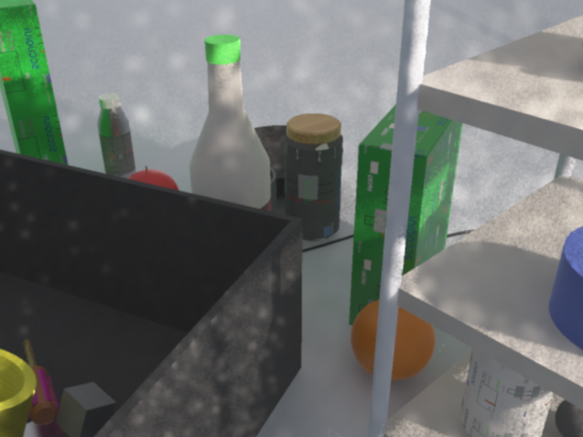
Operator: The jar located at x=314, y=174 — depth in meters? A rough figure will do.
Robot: 0.79
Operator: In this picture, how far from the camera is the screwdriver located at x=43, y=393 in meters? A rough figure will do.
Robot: 0.52
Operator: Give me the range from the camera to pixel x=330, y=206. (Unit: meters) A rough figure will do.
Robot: 0.82
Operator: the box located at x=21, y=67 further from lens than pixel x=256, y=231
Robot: Yes.
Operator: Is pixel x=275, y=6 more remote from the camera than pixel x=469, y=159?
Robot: Yes.
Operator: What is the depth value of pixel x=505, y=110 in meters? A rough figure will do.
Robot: 0.36
